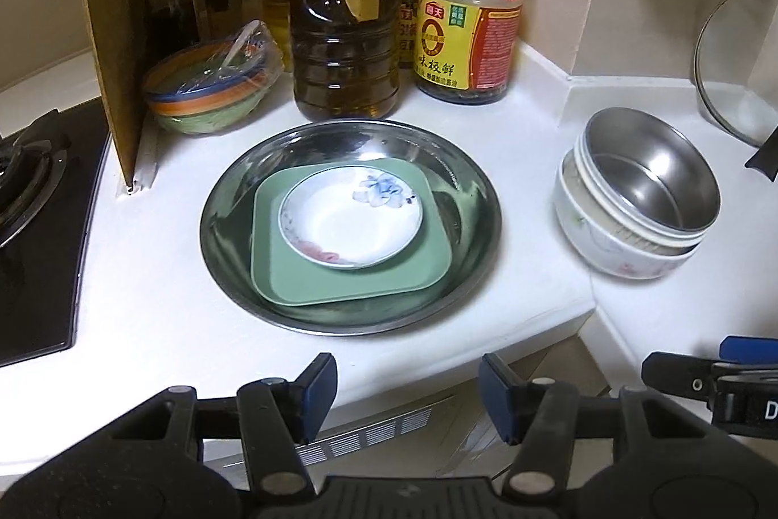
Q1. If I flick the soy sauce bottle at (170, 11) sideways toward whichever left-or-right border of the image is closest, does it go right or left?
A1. left

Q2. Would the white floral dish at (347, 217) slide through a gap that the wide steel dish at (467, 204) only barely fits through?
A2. yes

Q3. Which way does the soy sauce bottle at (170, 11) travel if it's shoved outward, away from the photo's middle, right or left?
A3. left

